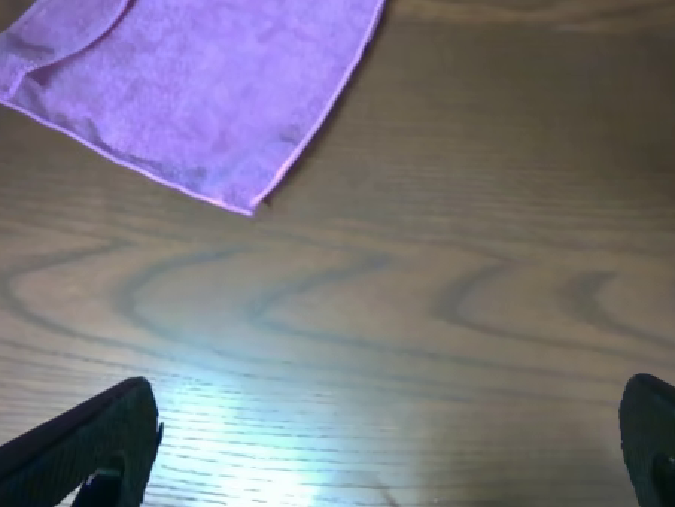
How far ahead of your fingertips is the cloth @ (182, 66), counting only the way the gripper faces? ~315 mm
Horizontal and vertical move so the jaws point at the cloth @ (182, 66)? left by 154 mm and up by 37 mm
